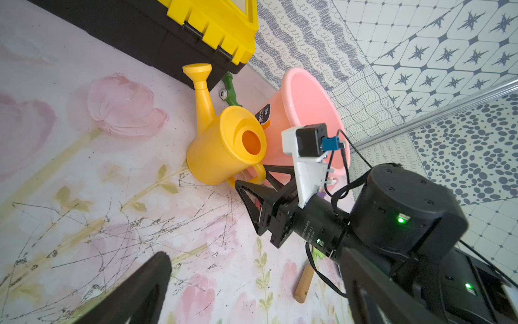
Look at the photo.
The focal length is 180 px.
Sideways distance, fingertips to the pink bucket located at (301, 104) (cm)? Right 11.1 cm.
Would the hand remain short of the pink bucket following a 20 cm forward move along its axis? Yes.
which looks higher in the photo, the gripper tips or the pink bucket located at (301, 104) The pink bucket located at (301, 104).
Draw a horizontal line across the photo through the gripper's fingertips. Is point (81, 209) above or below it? Above.
